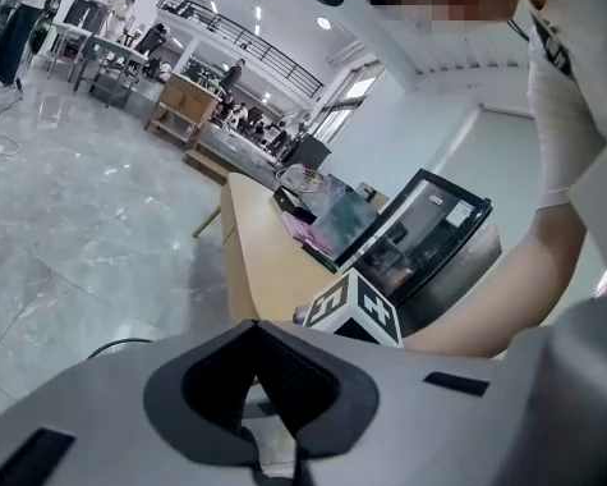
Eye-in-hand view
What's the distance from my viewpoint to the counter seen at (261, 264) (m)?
0.447 meters.

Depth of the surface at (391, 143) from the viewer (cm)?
235.4 centimeters.

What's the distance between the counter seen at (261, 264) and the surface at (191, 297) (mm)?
497 millimeters.

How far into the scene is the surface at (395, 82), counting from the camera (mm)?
2784 millimeters.

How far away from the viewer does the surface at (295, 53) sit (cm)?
521.4 centimeters.

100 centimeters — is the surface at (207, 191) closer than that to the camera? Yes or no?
No.

